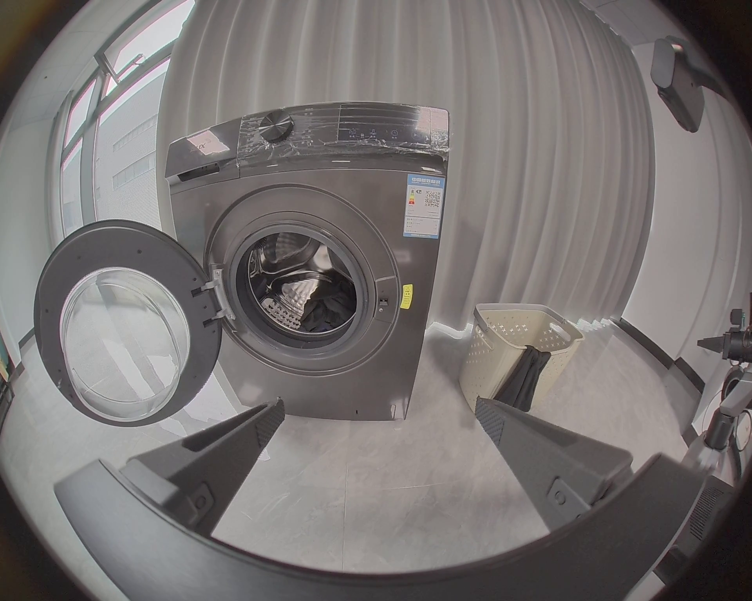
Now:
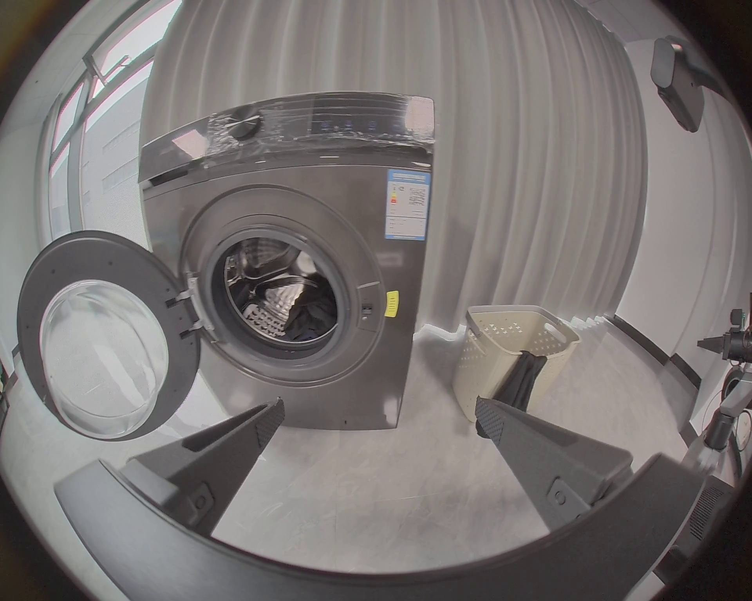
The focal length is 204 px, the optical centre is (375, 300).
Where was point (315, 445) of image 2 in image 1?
[326, 434]
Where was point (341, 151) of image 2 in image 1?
[365, 156]
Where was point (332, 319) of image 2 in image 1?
[349, 311]
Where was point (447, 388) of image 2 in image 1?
[454, 383]
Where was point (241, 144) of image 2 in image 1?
[273, 146]
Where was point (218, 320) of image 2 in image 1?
[240, 310]
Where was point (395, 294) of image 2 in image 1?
[410, 287]
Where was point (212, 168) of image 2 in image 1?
[243, 167]
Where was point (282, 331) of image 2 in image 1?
[297, 324]
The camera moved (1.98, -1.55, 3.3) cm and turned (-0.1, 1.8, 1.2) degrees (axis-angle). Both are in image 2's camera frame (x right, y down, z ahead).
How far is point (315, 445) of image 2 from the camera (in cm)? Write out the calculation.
Same point in image 1: (326, 434)
Lens distortion: too large to triangulate
Depth ≈ 54.2 cm
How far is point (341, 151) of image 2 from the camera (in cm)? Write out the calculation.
Same point in image 1: (365, 156)
Lens distortion: too large to triangulate
Depth ≈ 25.7 cm
